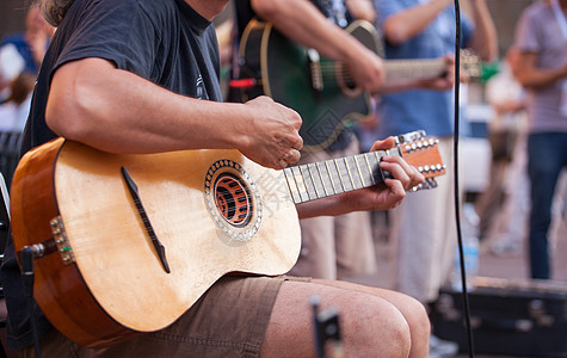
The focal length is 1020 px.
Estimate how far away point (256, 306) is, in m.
1.799
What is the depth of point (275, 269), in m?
1.940
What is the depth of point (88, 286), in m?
1.622
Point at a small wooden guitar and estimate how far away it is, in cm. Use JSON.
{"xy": [165, 228], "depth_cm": 176.3}
